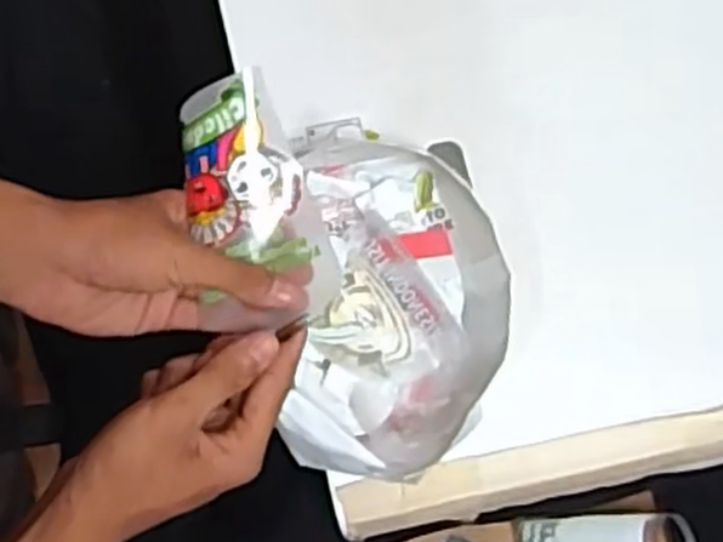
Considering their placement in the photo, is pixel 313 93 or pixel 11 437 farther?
pixel 313 93

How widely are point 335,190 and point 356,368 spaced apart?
111 millimetres

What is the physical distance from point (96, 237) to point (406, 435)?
23.4 cm

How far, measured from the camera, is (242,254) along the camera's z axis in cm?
49.5

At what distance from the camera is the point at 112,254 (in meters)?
0.45

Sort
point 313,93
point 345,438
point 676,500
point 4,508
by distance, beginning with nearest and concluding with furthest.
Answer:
point 4,508
point 345,438
point 313,93
point 676,500

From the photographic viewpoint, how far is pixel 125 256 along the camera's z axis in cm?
44.9

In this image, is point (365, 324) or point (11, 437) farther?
point (365, 324)

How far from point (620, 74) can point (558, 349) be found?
187 millimetres

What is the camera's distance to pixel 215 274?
474 mm

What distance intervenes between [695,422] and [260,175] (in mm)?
320

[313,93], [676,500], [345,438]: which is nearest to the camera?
[345,438]

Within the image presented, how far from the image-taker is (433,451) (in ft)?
1.83

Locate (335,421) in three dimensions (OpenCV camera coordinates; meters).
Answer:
(-0.017, 0.088, 0.569)

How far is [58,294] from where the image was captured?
45.4cm

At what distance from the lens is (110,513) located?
1.454 ft

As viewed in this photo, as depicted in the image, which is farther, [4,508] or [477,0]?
[477,0]

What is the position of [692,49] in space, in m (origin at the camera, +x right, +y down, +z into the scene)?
(0.216, -0.148, 0.654)

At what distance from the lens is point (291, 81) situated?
62.5 cm

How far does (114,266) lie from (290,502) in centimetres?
30.1

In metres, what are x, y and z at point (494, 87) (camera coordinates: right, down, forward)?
(0.086, -0.123, 0.642)

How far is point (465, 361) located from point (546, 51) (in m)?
0.22

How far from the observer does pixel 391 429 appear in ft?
1.92
